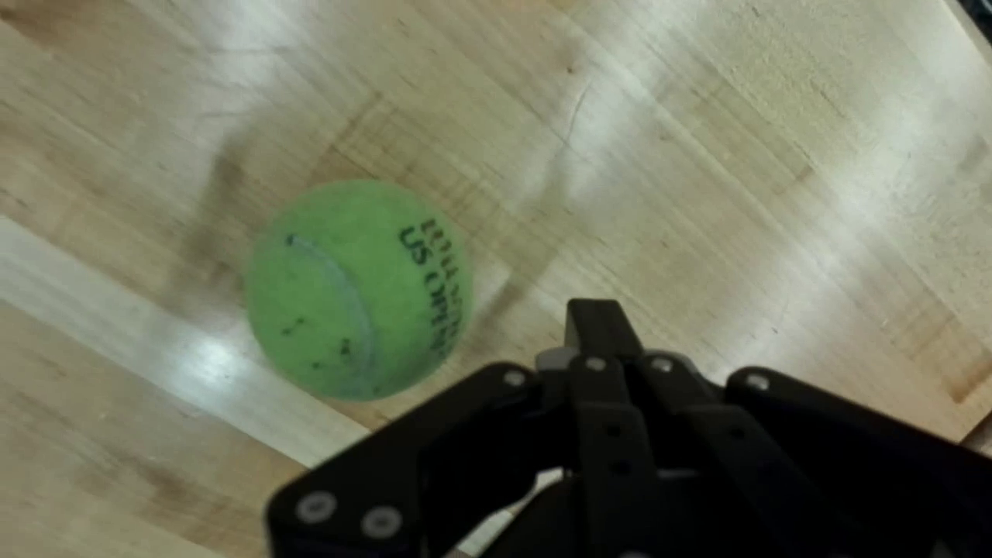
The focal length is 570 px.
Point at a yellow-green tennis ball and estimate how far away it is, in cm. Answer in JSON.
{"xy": [360, 291], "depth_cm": 14.1}
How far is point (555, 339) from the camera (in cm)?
22.4
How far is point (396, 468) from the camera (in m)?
0.091
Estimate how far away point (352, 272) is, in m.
0.141
